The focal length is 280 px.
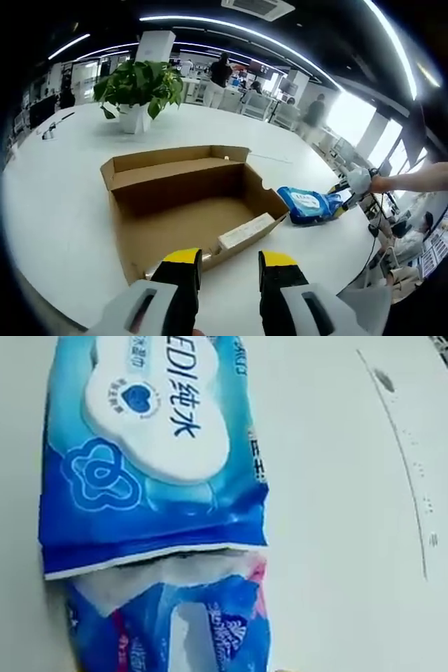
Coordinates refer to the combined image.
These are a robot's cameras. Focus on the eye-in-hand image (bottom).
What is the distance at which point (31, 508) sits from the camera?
0.130m

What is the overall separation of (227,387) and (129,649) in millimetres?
139

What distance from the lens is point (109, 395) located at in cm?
11.4

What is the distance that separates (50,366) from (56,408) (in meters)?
0.087

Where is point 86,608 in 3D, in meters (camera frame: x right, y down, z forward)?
(-0.056, 0.042, 0.100)

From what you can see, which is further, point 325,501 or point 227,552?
point 325,501

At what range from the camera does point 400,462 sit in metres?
0.269

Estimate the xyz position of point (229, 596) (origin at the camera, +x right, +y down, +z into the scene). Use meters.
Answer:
(0.003, 0.036, 0.107)

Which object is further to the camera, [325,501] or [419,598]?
[419,598]

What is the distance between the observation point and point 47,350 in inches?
6.18

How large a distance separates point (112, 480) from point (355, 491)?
195 mm

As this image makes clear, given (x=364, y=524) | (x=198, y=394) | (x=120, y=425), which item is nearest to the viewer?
(x=120, y=425)

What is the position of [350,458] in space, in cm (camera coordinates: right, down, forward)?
(11.2, -4.4, 23.1)

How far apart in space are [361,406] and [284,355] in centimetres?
9.8

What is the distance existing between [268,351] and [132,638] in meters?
0.250

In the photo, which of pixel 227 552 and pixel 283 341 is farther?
pixel 283 341

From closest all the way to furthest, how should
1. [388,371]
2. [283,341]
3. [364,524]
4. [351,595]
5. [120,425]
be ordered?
[120,425], [351,595], [364,524], [283,341], [388,371]

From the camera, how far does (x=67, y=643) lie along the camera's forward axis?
0.119 metres

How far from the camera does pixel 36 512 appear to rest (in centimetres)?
13.0

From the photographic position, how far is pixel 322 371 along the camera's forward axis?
0.831 feet

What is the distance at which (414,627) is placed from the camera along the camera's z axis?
0.224 m

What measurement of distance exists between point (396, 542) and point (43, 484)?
27.8cm

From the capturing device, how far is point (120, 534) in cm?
10.2
